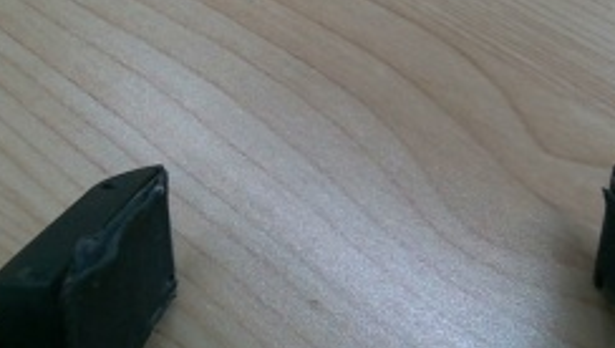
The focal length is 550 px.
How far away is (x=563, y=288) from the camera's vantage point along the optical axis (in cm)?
10.0

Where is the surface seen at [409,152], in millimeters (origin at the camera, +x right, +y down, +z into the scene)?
(21, -5, 114)

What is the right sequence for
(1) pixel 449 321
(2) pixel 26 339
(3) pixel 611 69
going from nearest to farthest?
(2) pixel 26 339
(1) pixel 449 321
(3) pixel 611 69

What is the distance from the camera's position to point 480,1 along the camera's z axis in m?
0.131

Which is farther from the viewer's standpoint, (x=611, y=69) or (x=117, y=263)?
(x=611, y=69)

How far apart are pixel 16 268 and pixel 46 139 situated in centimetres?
6.4

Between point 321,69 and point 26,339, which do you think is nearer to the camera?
point 26,339

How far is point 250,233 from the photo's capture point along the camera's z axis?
10.8 centimetres

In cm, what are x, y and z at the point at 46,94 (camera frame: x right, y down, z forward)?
(-5.8, -1.8, 12.6)

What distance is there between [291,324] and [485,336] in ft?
0.115

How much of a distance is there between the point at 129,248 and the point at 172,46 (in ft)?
0.223

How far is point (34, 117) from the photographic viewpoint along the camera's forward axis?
0.123 m

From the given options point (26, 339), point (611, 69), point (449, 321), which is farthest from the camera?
point (611, 69)

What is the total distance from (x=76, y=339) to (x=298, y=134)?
6.5 cm

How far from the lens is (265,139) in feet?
0.385

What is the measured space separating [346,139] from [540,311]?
0.050 meters

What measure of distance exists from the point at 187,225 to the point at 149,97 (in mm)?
33

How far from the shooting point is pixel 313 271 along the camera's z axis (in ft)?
0.343

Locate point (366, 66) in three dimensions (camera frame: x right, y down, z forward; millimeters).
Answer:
(14, -24, 124)

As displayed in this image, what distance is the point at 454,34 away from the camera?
0.127 m

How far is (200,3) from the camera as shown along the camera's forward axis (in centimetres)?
13.5

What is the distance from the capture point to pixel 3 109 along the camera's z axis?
0.125m

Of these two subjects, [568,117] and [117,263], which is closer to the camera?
[117,263]
